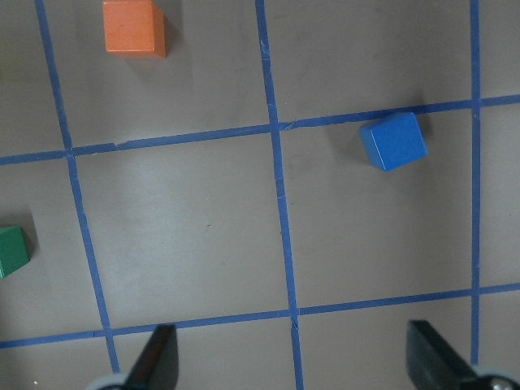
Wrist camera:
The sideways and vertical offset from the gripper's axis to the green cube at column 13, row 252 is 30.7 cm to the left and 4.2 cm down.
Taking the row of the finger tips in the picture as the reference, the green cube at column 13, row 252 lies above it.
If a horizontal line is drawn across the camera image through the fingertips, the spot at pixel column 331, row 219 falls above it.
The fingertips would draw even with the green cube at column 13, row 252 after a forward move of 28.2 cm.
